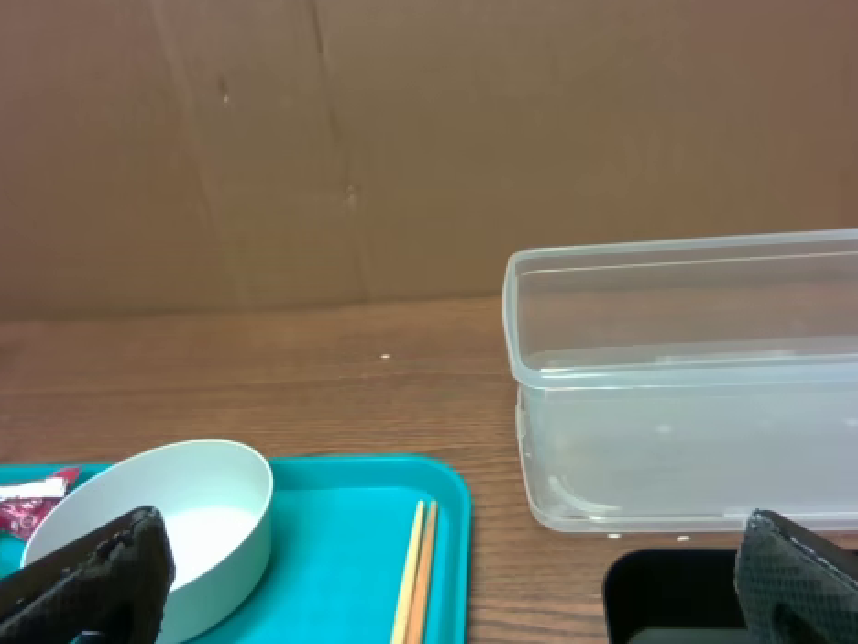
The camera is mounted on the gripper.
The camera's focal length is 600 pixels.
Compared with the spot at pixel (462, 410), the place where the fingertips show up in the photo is lower.
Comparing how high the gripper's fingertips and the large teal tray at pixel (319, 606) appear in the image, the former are higher.
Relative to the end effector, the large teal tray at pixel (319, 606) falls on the left.
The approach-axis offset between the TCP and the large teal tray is 14.4 centimeters.
